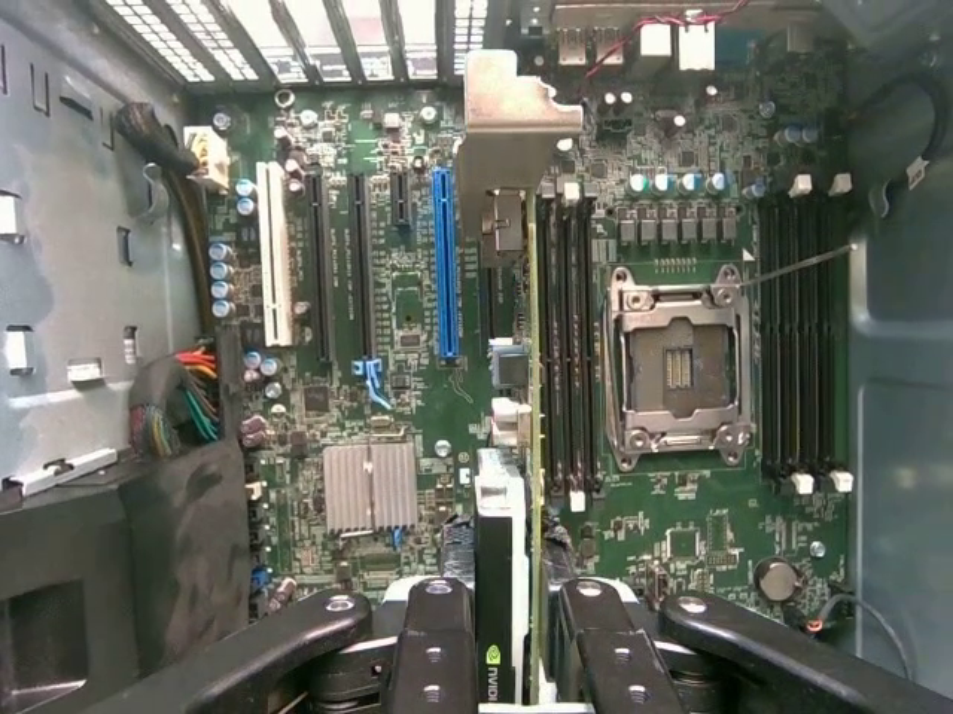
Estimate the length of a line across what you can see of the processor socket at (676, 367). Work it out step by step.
Physical size ~ 8.3 cm
Endpoints: (674, 286), (679, 451)
Size in pixels = sqrt((679 - 674)**2 + (451 - 286)**2) = 165 px
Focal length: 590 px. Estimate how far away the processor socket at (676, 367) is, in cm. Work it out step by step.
Distance from the camera = focal length * physical size / size in pixels = 590 * 8.3 / 165 = 29.7 cm
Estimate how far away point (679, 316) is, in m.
0.293
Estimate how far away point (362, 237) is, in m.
0.285
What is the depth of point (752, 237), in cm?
29.7
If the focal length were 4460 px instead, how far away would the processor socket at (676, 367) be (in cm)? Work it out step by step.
Distance from the camera = focal length * physical size / size in pixels = 4460 * 8.3 / 165 = 224.4 cm
